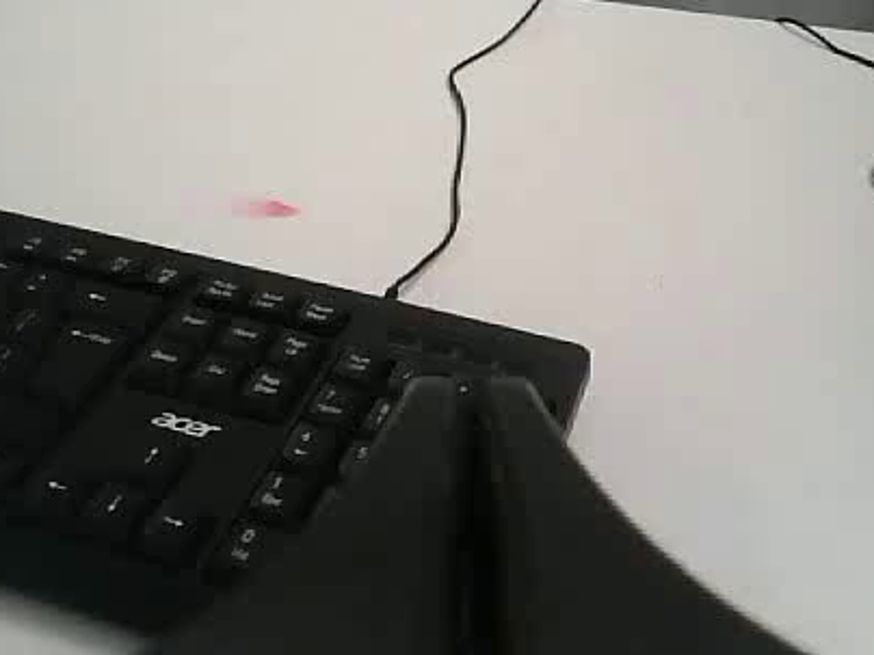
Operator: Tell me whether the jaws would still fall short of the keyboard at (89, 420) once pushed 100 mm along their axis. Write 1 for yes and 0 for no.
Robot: 1
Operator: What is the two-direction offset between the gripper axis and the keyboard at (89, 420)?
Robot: 114 mm left, 104 mm down.
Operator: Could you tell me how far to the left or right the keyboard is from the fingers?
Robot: 114 mm left.
